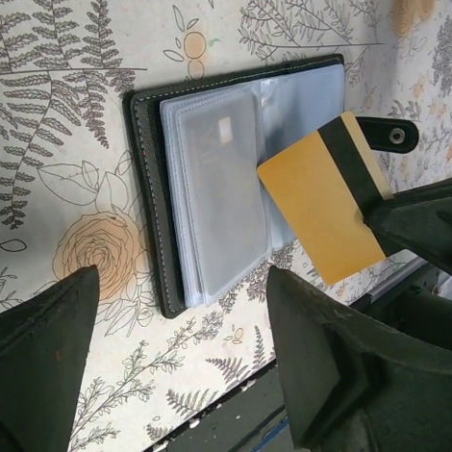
Euclidean distance to the tan credit card from fingertips (meters): 0.104
